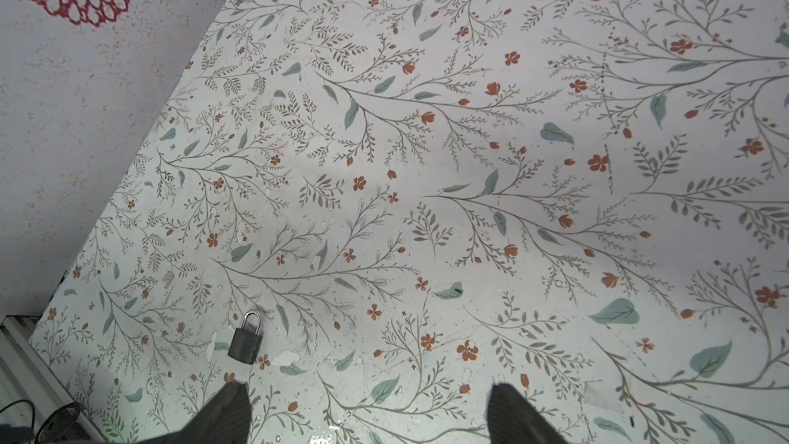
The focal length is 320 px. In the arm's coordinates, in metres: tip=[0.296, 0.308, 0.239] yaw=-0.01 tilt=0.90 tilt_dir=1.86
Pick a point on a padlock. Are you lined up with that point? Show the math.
Padlock: pixel (245, 342)
Going straight down, the gripper lands at: (454, 370)
Offset right in the image ≈ -0.216 m
Offset up in the image ≈ 0.026 m
Image right, in the arm's axes = (cos(yaw), sin(yaw)) = (cos(-0.01), sin(-0.01)) = (1.000, -0.010)
Image up, in the arm's axes = (-sin(yaw), cos(yaw)) = (0.010, 1.000)
Move = offset right * image right + offset up * image up = -0.216 * (1.000, -0.010) + 0.026 * (0.010, 1.000) = (-0.216, 0.028) m
Target = tip + move = (0.296, 0.308) + (-0.216, 0.028) = (0.080, 0.336) m
Length of the move = sqrt((-0.216)^2 + 0.028^2) = 0.218 m
Lined up (within 0.02 m)? 0.218 >= 0.02, so no
